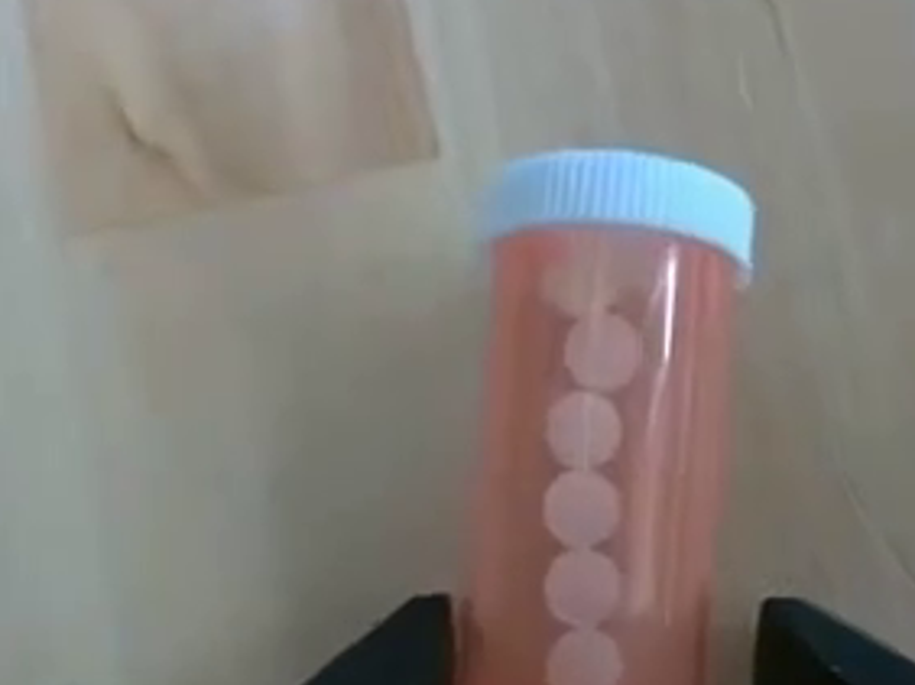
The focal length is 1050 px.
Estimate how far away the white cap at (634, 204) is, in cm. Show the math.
Real size ≈ 2.5 cm
Opposite edges: (490, 188), (754, 218)
Size in the image = sqrt((754 - 490)^2 + (218 - 188)^2) = 266 px
Distance from the camera = focal length * real size / size in the image = 1050 * 2.5 / 266 = 9.9 cm
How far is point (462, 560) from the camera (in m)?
0.107
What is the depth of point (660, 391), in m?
0.093
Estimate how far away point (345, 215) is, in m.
0.112
